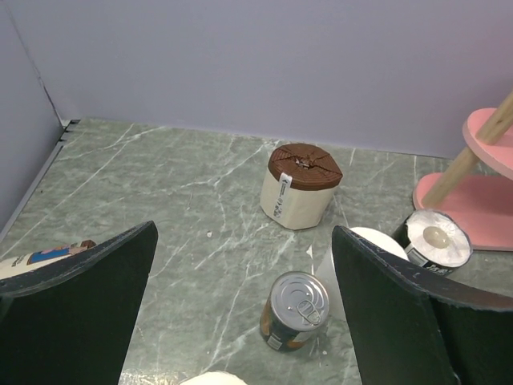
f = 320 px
Q1. Let me check the distance from the brown lid at pixel 314,172 to the small metal can at pixel 296,308.
A: 0.441 metres
B: 0.870 metres
C: 1.716 metres
D: 0.224 metres
A1. D: 0.224 metres

Q2. check: width of the brown lid at pixel 314,172 < 0.05 metres?
A: Yes
B: No
A2. B: No

Q3. is the small metal can at pixel 296,308 thinner than 0.13 metres across
A: No
B: Yes
A3. B: Yes

Q4. Which is at less depth: the small metal can at pixel 296,308 or the roll at pixel 435,244?
A: the roll
B: the small metal can
A4. B: the small metal can

Q5. depth from camera for the brown lid at pixel 314,172
A: 1.083 metres
B: 0.239 metres
C: 0.112 metres
D: 0.509 metres
A5. D: 0.509 metres

